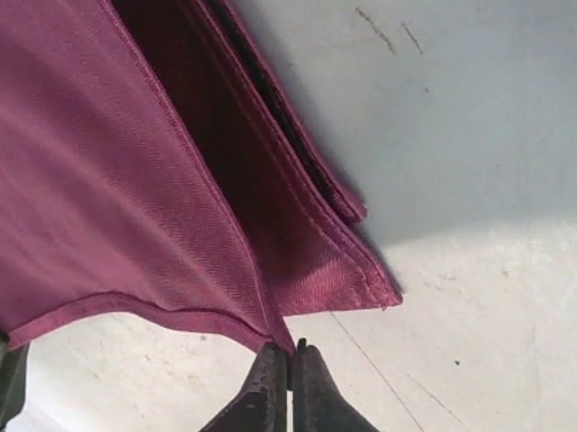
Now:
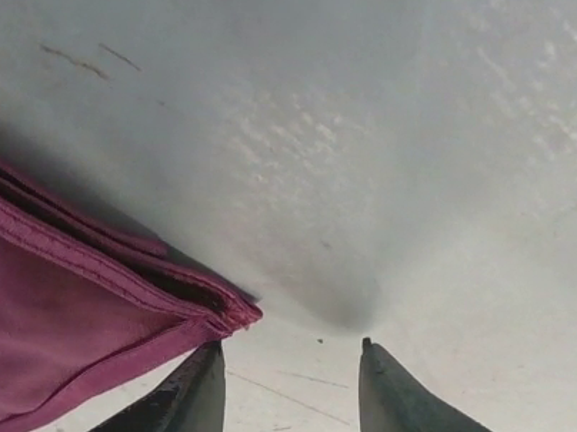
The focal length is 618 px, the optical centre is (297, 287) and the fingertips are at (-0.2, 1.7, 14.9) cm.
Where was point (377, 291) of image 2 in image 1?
[529, 337]
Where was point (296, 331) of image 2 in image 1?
[439, 341]
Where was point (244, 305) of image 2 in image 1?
[390, 289]
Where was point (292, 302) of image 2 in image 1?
[446, 312]
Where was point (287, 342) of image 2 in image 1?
[426, 348]
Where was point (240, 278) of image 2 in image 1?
[402, 266]
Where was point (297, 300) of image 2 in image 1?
[453, 312]
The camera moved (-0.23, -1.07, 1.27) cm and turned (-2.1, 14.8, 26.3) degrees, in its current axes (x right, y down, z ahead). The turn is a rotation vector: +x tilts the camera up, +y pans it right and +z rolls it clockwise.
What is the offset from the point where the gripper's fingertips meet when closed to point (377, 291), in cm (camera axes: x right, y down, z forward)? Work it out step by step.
Same point in image 1: (529, 337)
Lens distortion: small
Corrected for the turn = (529, 337) rotated by (2.1, -14.8, -26.3) degrees = (358, 246)
Parallax in y = 246 − 291 = -45 px
Pixels from centre = 246 − 287 = -41 px
Depth = (focal length × move down − pixels from centre × move ahead) / parallax = (618 × (-1.07) − (-41) × 1.27) / (-45) = (-661.26 − (-52.07)) / (-45) = -609.19 / (-45) = 13.5 cm
Right of the camera = (x − centre x) × depth / focal length = (377 − 297) × 13.5 / 618 = 1.7 cm
Down from the camera = (y − centre y) × depth / focal length = (291 − 287) × 13.5 / 618 = 0.1 cm
Offset = (right, down, depth) − fingertips = (1.7, 0.1, 13.5) − (-0.2, 1.7, 14.9) = (1.9, -1.6, -1.4) cm
Between the fingers? no
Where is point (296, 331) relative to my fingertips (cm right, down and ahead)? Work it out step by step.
Same point in image 1: (439, 341)
Lens distortion: small
Corrected for the turn = (439, 341) rotated by (2.1, -14.8, -26.3) degrees = (286, 287)
Parallax in y = 287 − 331 = -44 px
Pixels from centre = 287 − 287 = 0 px
Depth = (focal length × move down − pixels from centre × move ahead) / parallax = (618 × (-1.07) − 0 × 1.27) / (-44) = (-661.26 − 0) / (-44) = -661.26 / (-44) = 15.0 cm
Right of the camera = (x − centre x) × depth / focal length = (296 − 297) × 15.0 / 618 = 0.0 cm
Down from the camera = (y − centre y) × depth / focal length = (331 − 287) × 15.0 / 618 = 1.1 cm
Offset = (right, down, depth) − fingertips = (0.0, 1.1, 15.0) − (-0.2, 1.7, 14.9) = (0.2, -0.6, 0.1) cm
Between the fingers? maybe
